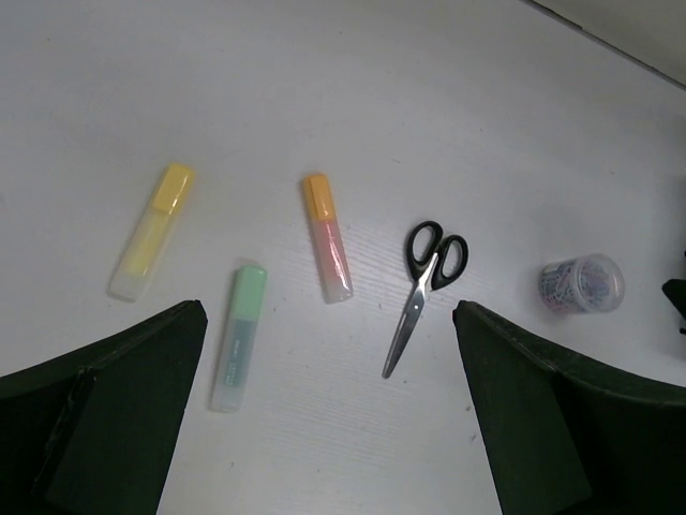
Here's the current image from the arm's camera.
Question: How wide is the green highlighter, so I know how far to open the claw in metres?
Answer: 0.022 m or so.

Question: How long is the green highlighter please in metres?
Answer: Around 0.120 m long.

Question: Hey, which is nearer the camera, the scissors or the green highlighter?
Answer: Should be the green highlighter.

